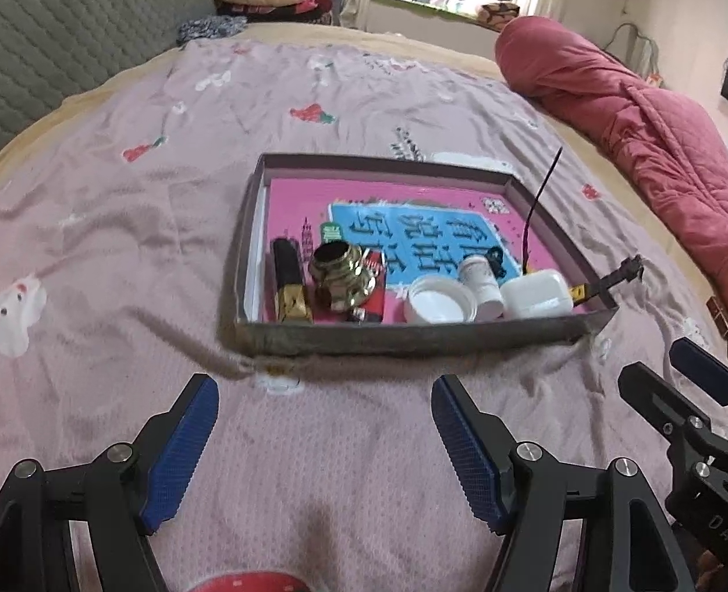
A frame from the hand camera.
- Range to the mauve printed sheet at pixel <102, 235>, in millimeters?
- Approx. 252 millimeters
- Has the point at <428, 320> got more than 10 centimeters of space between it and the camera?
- Yes
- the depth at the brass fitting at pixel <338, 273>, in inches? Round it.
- Approx. 9 inches
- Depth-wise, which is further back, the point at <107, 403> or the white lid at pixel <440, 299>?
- The white lid at pixel <440, 299>
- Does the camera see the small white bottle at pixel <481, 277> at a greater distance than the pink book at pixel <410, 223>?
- No
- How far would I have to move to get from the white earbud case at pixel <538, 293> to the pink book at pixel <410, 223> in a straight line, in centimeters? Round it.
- Approx. 14 centimeters
